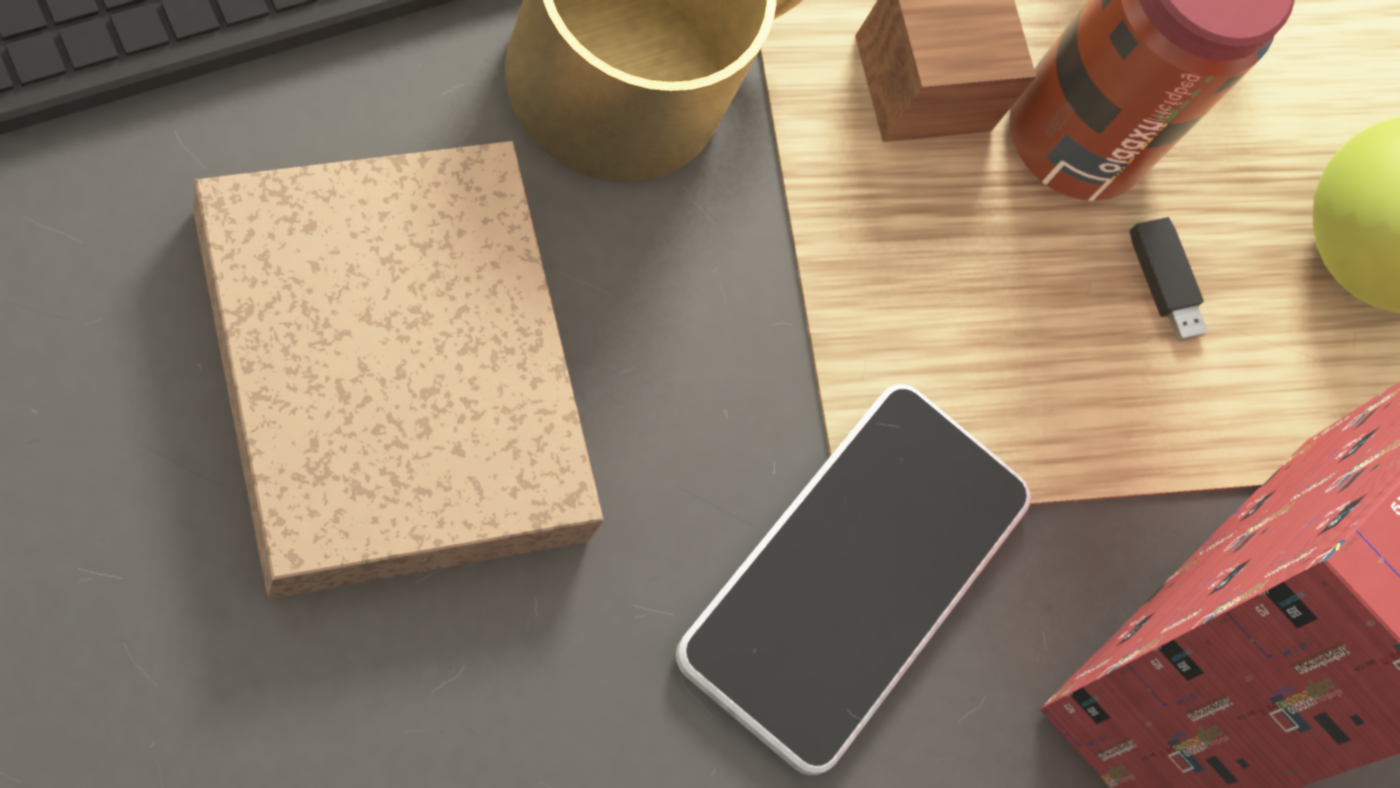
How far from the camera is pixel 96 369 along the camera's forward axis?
0.75 meters

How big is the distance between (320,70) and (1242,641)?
39.5 cm

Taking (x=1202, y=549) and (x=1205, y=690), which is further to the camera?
(x=1202, y=549)

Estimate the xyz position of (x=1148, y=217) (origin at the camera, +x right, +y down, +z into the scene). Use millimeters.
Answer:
(181, -71, 874)

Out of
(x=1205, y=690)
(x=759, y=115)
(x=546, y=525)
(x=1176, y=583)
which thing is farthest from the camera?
(x=759, y=115)

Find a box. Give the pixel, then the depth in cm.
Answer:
(392, 366), 74.9 cm

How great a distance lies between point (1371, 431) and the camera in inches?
29.10

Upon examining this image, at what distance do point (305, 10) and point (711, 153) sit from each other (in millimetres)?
163

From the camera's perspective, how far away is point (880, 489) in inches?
31.34

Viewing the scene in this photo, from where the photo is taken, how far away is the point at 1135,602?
81.8 cm

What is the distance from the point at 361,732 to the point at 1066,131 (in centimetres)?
34.7

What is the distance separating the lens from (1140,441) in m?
0.84

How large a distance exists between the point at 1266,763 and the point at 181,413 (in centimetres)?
38.4

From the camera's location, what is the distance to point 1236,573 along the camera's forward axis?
0.70 metres

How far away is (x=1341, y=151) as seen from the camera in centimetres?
85.6

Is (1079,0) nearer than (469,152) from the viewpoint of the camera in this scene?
No

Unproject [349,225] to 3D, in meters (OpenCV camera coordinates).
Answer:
(-0.123, -0.059, 0.762)

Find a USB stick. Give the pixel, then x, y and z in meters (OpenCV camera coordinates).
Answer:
(1169, 276), at (0.186, -0.047, 0.857)

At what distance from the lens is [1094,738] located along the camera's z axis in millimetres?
771
